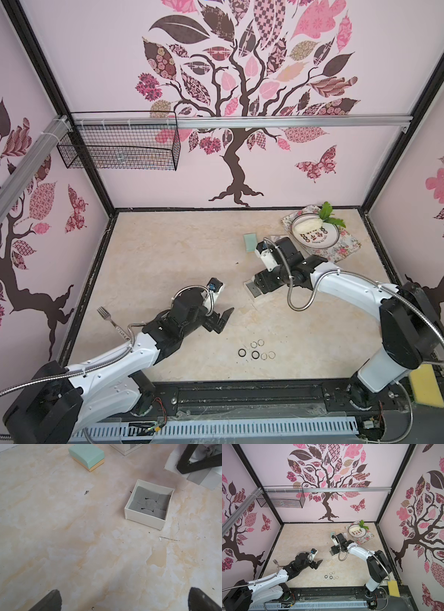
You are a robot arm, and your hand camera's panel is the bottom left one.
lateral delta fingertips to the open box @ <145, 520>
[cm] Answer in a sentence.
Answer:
In the left-right direction, the open box @ <145, 520> is displaced from the claw by 4.1 cm to the right.
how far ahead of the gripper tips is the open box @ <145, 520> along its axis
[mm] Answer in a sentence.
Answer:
The forward distance from the fingertips along the gripper's axis to the open box @ <145, 520> is 151 mm.
